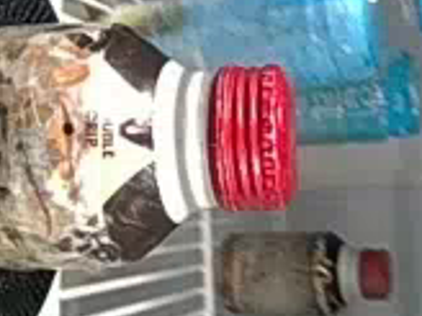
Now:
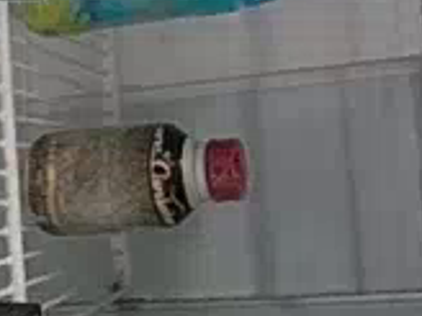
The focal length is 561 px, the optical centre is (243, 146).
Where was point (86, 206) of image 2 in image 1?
[262, 298]
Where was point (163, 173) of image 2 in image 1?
[323, 277]
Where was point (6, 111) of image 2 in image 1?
[204, 221]
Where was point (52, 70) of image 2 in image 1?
hidden
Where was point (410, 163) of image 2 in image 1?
out of view
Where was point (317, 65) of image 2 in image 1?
out of view
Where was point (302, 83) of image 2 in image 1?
out of view
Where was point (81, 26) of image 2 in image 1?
hidden
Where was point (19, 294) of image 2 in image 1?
out of view
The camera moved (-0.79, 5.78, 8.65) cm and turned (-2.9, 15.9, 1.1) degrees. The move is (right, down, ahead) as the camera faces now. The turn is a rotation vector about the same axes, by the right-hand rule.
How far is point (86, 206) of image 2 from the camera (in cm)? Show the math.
In image 1: (262, 298)
Lens distortion: small
With the camera's turn undone = (262, 298) rotated by (2.9, -15.9, -1.1) degrees = (107, 273)
Shift in y = 273 − 206 = 67 px
Pixels from centre = 273 − 146 = 127 px
Depth = (focal length × move down − pixels from centre × move ahead) / shift = (561 × 5.78 − 127 × 8.65) / 67 = (3242.58 − 1098.55) / 67 = 2144.03 / 67 = 32.0 cm
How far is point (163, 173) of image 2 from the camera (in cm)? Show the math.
In image 1: (323, 277)
Lens distortion: small
With the camera's turn undone = (323, 277) rotated by (2.9, -15.9, -1.1) degrees = (168, 247)
Shift in y = 247 − 173 = 74 px
Pixels from centre = 247 − 146 = 101 px
Depth = (focal length × move down − pixels from centre × move ahead) / shift = (561 × 5.78 − 101 × 8.65) / 74 = (3242.58 − 873.65) / 74 = 2368.93 / 74 = 32.0 cm
